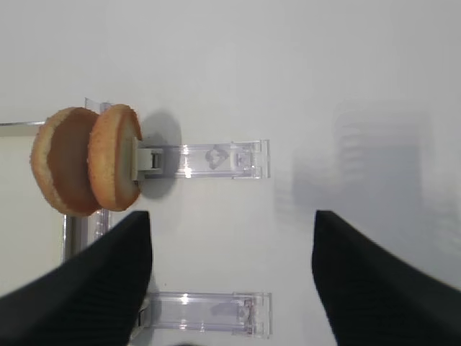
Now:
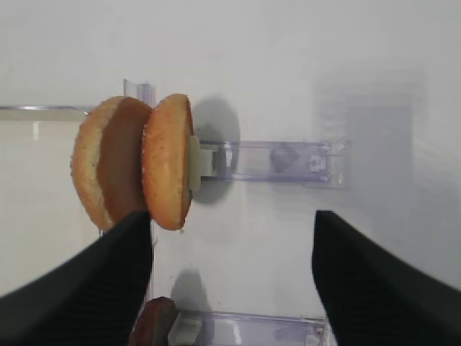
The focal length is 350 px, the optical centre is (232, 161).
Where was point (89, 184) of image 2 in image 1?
[41, 168]
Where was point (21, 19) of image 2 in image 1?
[10, 56]
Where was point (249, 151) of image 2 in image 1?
[188, 153]
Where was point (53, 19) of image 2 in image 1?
[35, 55]
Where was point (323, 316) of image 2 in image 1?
[253, 292]
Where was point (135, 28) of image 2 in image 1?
[98, 59]
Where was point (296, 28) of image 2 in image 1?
[222, 54]
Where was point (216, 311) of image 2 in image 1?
[162, 291]
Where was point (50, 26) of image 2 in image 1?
[32, 60]
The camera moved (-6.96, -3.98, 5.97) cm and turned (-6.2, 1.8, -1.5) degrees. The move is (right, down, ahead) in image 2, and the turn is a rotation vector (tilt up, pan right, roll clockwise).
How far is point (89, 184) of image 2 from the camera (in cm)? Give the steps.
Match in image 1: (41, 168)
Lens distortion: small
Corrected for the turn = (41, 168) rotated by (6.2, -1.8, 1.5) degrees = (26, 125)
Parallax in x = 26 - 89 = -63 px
Pixels from centre = 26 - 232 = -206 px
Depth = (focal length * move right - pixels from centre * move ahead) / parallax = (350 * (-6.96) - (-206) * 5.97) / (-63) = (-2436 - (-1229.82)) / (-63) = -1206.18 / (-63) = 19.1 cm
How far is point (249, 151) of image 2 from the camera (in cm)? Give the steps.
Match in image 1: (188, 153)
Lens distortion: small
Corrected for the turn = (188, 153) rotated by (6.2, -1.8, 1.5) degrees = (177, 113)
Parallax in x = 177 - 249 = -72 px
Pixels from centre = 177 - 232 = -55 px
Depth = (focal length * move right - pixels from centre * move ahead) / parallax = (350 * (-6.96) - (-55) * 5.97) / (-72) = (-2436 - (-328.35)) / (-72) = -2107.65 / (-72) = 29.3 cm
